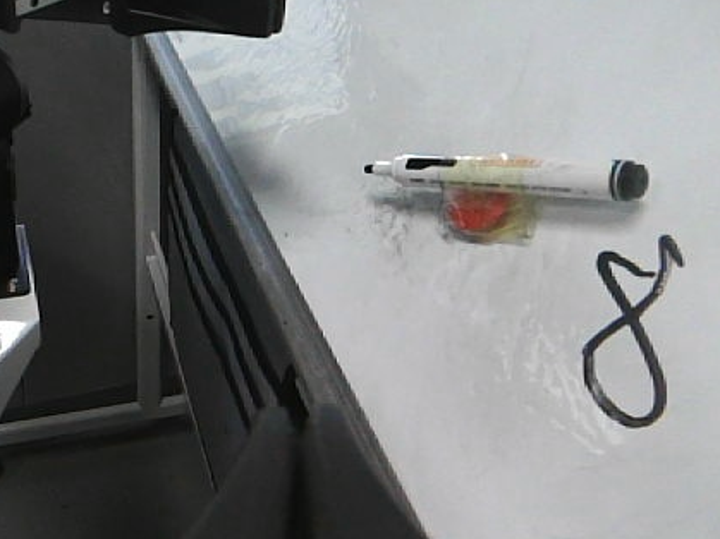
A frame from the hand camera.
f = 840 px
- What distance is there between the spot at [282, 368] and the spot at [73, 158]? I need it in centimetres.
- approx 86.6 centimetres
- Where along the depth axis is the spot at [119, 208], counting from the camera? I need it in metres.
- Maybe 1.245 metres.
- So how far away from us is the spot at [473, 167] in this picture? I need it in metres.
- It's 0.360 metres away.
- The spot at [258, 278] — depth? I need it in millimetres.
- Somewhere near 449 millimetres.
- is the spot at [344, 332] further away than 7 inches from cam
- Yes
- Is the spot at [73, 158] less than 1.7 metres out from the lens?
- Yes
